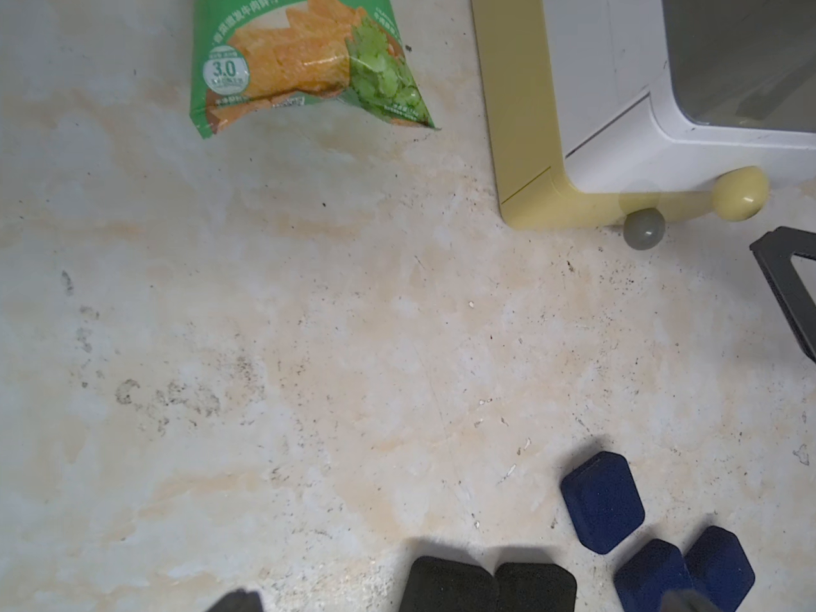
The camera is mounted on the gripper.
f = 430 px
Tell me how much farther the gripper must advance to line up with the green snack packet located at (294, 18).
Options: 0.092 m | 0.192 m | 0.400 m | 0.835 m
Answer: 0.192 m
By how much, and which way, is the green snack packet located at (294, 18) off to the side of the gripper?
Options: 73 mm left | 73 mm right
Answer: 73 mm left
